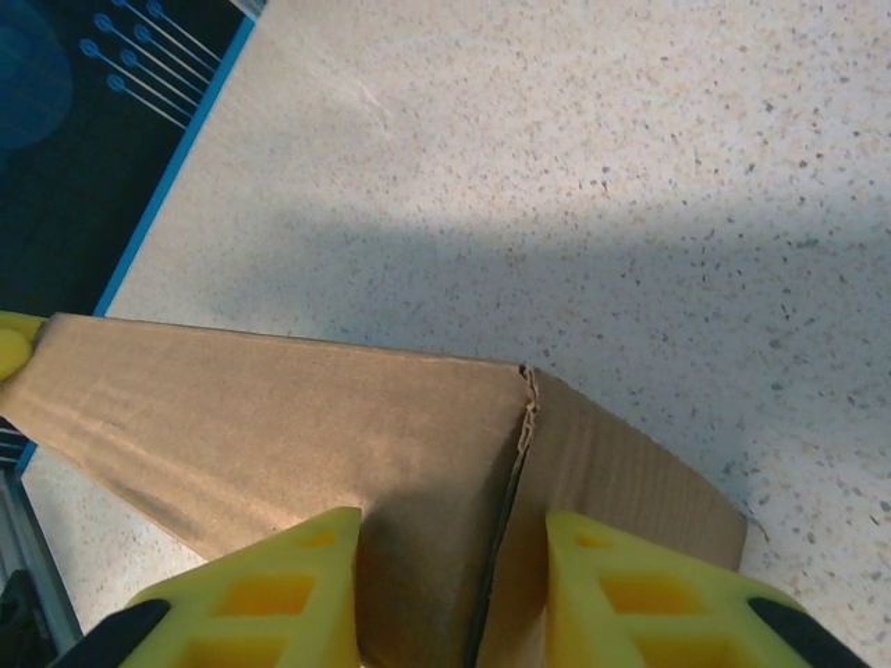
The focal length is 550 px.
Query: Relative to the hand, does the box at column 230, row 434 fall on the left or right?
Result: left
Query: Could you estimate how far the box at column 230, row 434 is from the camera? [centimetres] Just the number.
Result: 13.5
